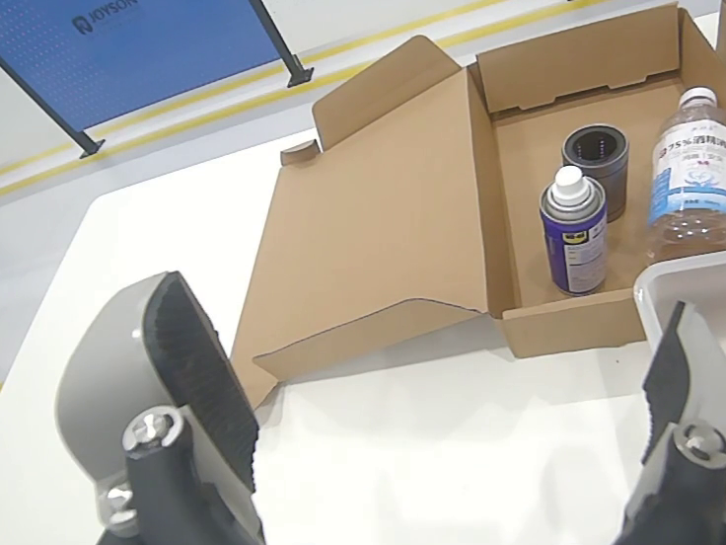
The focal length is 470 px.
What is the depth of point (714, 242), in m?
0.315
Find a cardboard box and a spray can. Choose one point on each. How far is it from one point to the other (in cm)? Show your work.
Cardboard box: at (404, 224), depth ≈ 41.9 cm
Spray can: at (575, 213), depth ≈ 30.9 cm
Gap in the image plane ≈ 11.8 cm
Depth gap = 41.9 - 30.9 = 11.0 cm
Straight-line distance = √(gap in the image plane² + depth gap²) = √(11.8² + 11.0²) = 16.1 cm
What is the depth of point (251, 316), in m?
0.470
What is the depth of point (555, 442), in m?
0.327
